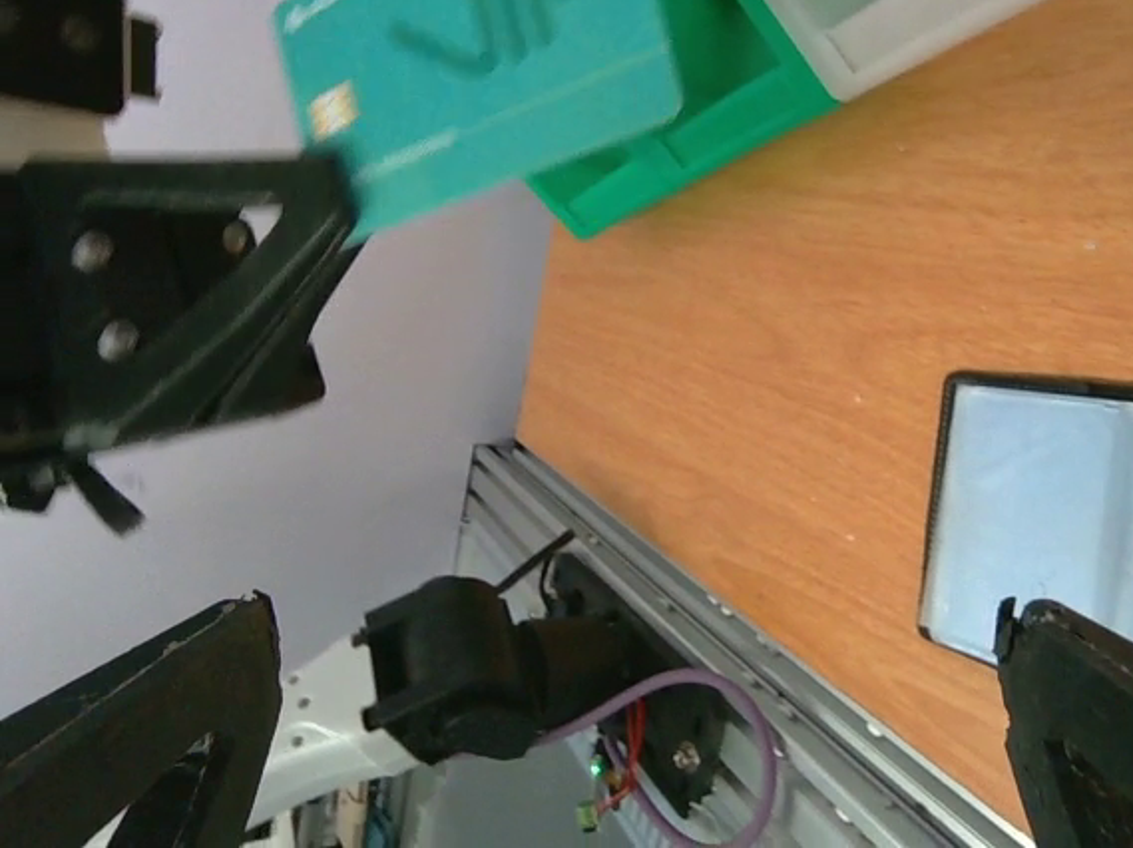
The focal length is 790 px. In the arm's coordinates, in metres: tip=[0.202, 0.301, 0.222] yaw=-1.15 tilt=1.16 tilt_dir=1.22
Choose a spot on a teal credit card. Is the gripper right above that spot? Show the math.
Teal credit card: pixel (488, 46)
Spot straight below the gripper: right of the picture
Offset right in the picture ≈ -0.036 m
Offset up in the picture ≈ 0.101 m
Picture right, in the arm's axes = (cos(yaw), sin(yaw)) = (cos(-1.15), sin(-1.15)) = (0.408, -0.913)
Picture up, in the arm's axes = (-sin(yaw), cos(yaw)) = (0.913, 0.408)
Move = offset right * picture right + offset up * picture up = -0.036 * (0.408, -0.913) + 0.101 * (0.913, 0.408) = (0.078, 0.074) m
New position = tip + move = (0.202, 0.301) + (0.078, 0.074) = (0.280, 0.375) m
Length of the move = sqrt(0.078^2 + 0.074^2) = 0.108 m
Lined up (within 0.02 m)? 0.108 >= 0.02, so no
